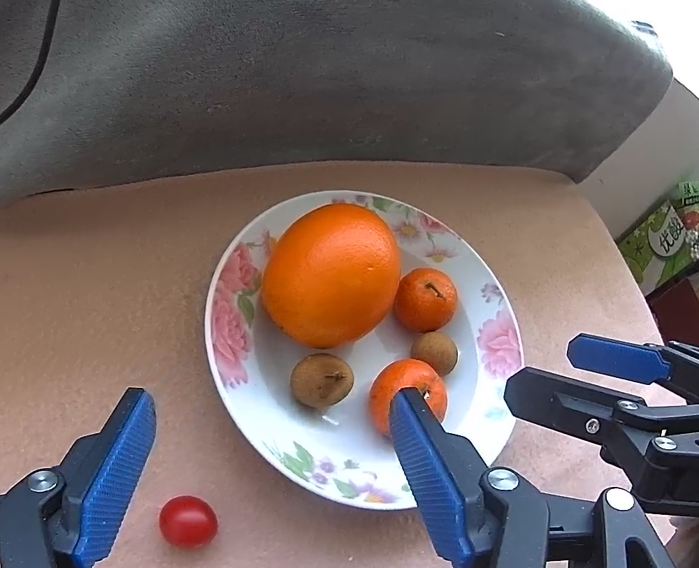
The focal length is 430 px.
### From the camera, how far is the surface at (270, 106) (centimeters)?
~21 cm

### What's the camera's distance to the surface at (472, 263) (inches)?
~11 in

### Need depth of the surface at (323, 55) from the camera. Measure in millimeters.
~196 mm

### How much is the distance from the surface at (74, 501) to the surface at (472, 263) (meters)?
~0.25 m

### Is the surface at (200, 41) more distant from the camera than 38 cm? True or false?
False

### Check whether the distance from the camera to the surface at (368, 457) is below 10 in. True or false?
True

